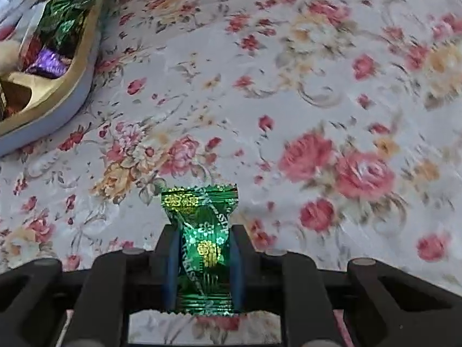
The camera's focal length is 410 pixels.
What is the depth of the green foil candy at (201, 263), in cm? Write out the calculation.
True span ≈ 4.0 cm
Endpoints: (199, 187), (203, 314)
Apparent span = √((203 − 199)² + (314 − 187)²) = 127 px
Depth = focal length × true span / apparent span = 410 × 4.0 / 127 = 12.9 cm
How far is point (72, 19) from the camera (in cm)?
31.4
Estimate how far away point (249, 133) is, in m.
0.220
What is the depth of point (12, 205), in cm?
26.9
